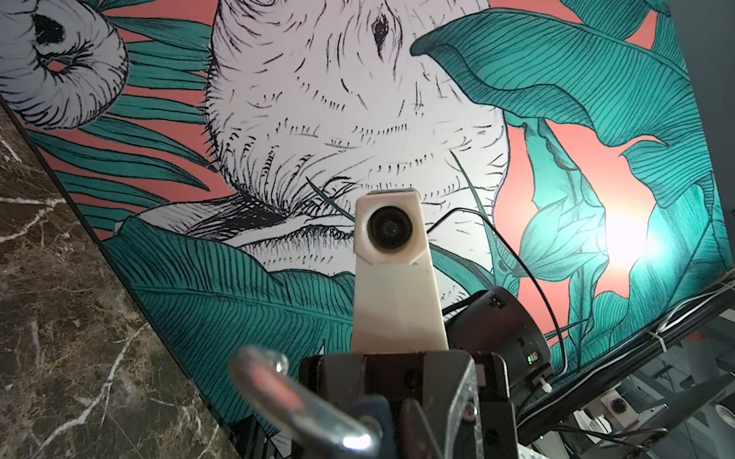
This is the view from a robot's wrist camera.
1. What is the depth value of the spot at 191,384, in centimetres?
51.1 centimetres
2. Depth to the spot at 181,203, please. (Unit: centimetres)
55.0 centimetres
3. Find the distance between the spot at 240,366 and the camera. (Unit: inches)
2.7 inches
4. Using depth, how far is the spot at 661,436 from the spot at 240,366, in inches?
27.4 inches
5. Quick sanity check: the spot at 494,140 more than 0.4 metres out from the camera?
Yep
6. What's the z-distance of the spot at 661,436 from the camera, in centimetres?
53.5 centimetres
